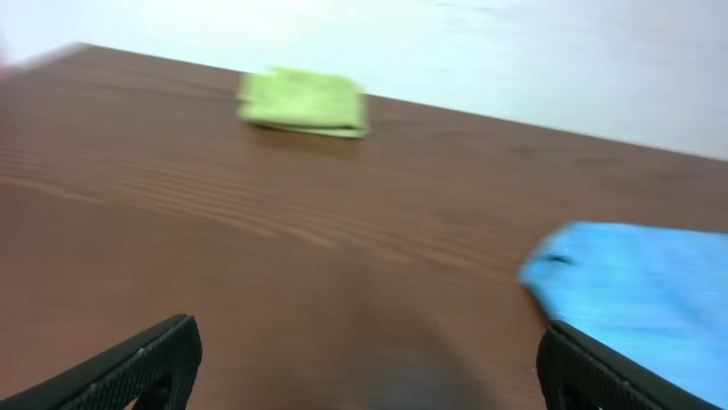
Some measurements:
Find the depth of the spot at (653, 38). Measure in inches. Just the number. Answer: 21.1
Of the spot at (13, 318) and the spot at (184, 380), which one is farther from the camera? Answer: spot at (13, 318)
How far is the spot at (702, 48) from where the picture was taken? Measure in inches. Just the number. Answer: 21.1
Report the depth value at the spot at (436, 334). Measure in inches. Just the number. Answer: 10.7
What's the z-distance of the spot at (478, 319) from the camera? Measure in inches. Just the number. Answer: 11.3
